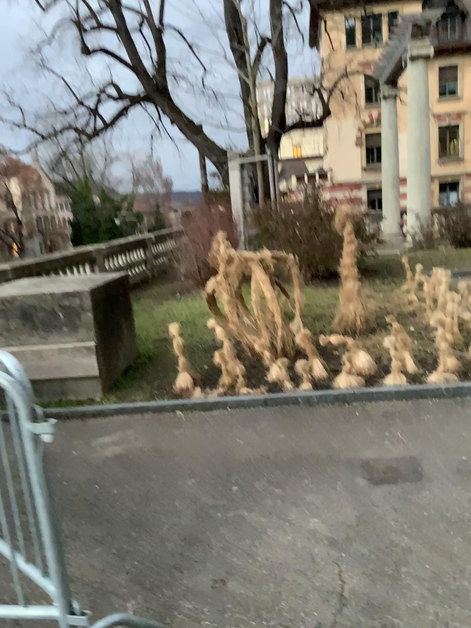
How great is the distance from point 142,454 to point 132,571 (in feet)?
3.87

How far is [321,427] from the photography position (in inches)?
140

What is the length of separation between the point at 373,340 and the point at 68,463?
258cm

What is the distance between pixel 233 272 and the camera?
483cm

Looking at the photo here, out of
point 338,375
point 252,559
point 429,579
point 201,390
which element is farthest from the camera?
point 201,390

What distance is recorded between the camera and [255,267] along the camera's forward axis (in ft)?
15.5

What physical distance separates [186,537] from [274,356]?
86.8 inches

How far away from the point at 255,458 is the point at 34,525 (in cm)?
165

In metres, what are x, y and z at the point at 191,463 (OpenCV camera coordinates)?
(-0.26, 0.96, 3.19)

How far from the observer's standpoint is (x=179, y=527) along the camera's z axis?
2.53 metres

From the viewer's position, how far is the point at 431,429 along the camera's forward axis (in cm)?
333

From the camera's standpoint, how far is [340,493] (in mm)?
2703

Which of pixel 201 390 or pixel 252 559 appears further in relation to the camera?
pixel 201 390

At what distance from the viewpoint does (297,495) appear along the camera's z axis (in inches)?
107

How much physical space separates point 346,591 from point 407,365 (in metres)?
2.31

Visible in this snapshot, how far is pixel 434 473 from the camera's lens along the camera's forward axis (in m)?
2.80

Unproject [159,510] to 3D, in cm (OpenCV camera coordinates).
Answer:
(-39, 105, 270)

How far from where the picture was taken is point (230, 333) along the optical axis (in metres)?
4.75

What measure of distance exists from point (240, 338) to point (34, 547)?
3.01 meters

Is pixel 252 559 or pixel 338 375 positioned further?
pixel 338 375

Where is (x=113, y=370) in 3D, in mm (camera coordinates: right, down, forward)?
(-1090, 568, 4668)

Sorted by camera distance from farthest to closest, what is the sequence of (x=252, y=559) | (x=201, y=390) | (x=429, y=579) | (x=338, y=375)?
(x=201, y=390)
(x=338, y=375)
(x=252, y=559)
(x=429, y=579)
